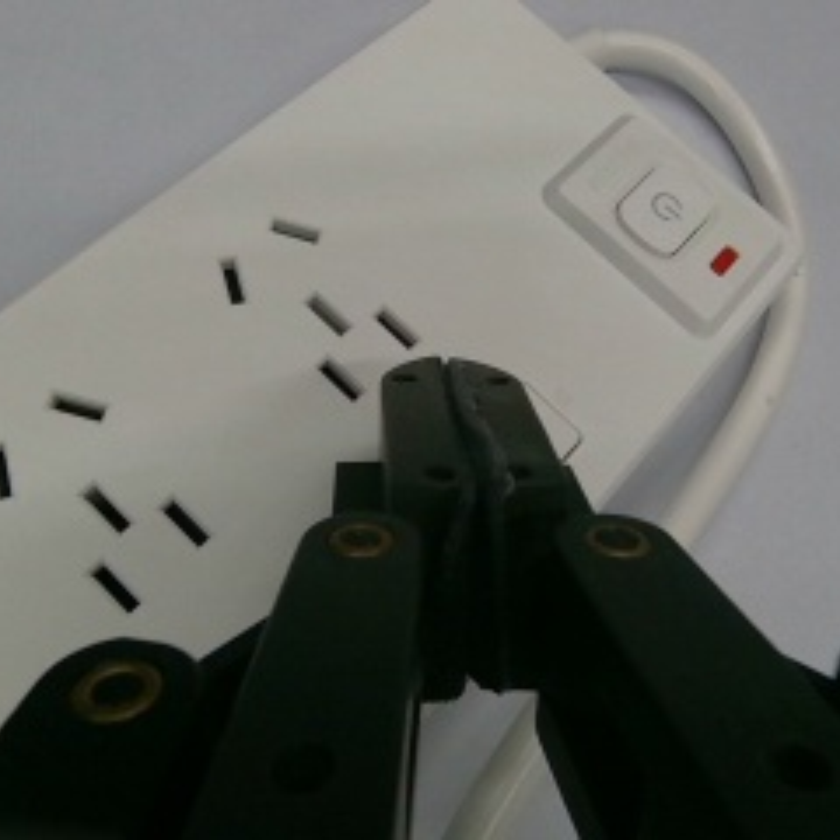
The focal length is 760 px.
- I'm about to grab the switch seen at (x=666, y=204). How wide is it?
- That'd be about 0.5 inches.
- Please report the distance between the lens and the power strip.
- Looks like 4.2 inches.
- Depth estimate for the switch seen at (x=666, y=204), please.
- Roughly 5.3 inches from the viewpoint.
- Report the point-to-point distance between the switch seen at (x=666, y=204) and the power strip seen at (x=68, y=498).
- Approximately 4.3 inches.
